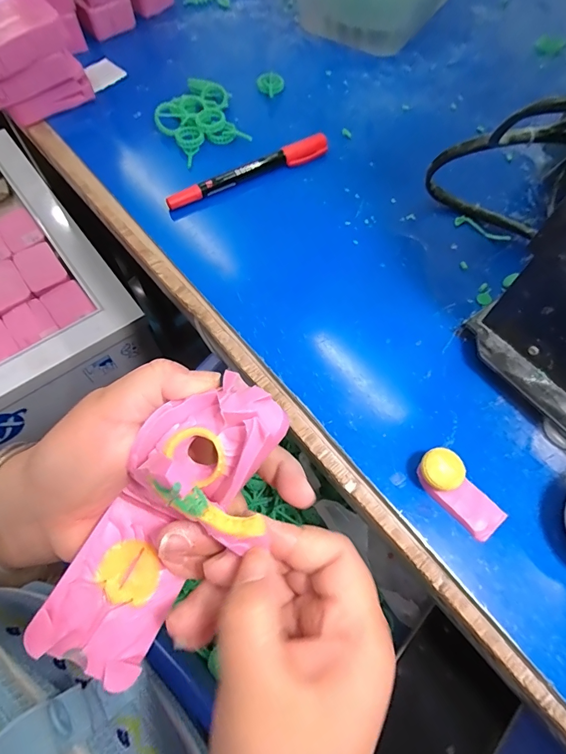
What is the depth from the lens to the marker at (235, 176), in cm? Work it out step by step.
Opposite edges: (168, 208), (327, 141)
Real size across the line of sight ≈ 13.3 cm
Size in the image = sqrt((327 - 168)^2 + (208 - 141)^2) = 173 px
Focal length ≈ 400 px
Depth = focal length * real size / size in the image = 400 * 13.3 / 173 = 30.8 cm
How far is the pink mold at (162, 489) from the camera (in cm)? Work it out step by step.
Opposite edges: (257, 386), (90, 677)
Real size across the line of sight ≈ 13.6 cm
Size in the image = sqrt((257 - 90)^2 + (677 - 386)^2) = 336 px
Depth = focal length * real size / size in the image = 400 * 13.6 / 336 = 16.2 cm
